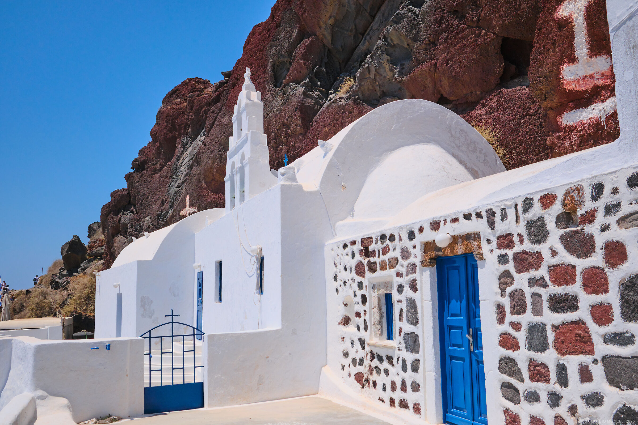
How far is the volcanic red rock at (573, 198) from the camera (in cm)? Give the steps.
Edge pixels: (575, 185), (575, 212)
Real size ≈ 22.7 cm
Size in pixels = 212 − 185 = 27 px
Focal length ≈ 620 px
Depth = focal length × real size / size in pixels = 620 × 22.7 / 27 = 521.3 cm
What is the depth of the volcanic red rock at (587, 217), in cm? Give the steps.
Edge pixels: (578, 218), (597, 210)
Real size ≈ 17.5 cm
Size in pixels = √((597 − 578)² + (218 − 210)²) = 21 px
Depth = focal length × real size / size in pixels = 620 × 17.5 / 21 = 516.7 cm
